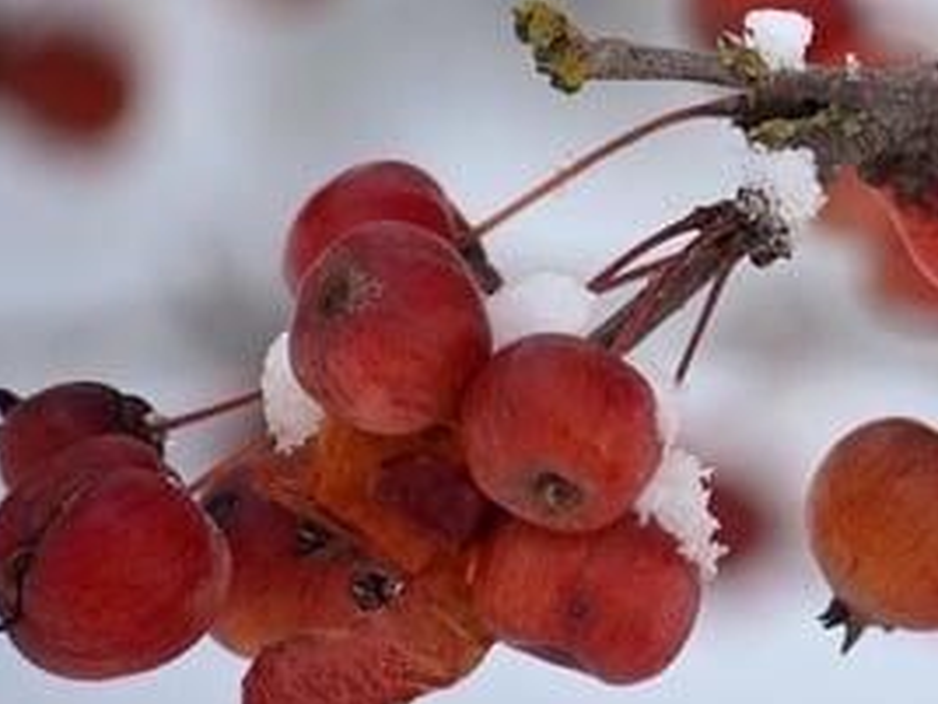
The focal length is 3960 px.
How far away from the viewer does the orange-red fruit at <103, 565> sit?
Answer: around 23.4 centimeters
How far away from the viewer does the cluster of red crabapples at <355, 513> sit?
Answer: around 24.4 centimeters
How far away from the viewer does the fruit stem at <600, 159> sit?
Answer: around 25.1 centimeters
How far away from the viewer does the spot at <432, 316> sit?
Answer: around 23.7 centimeters
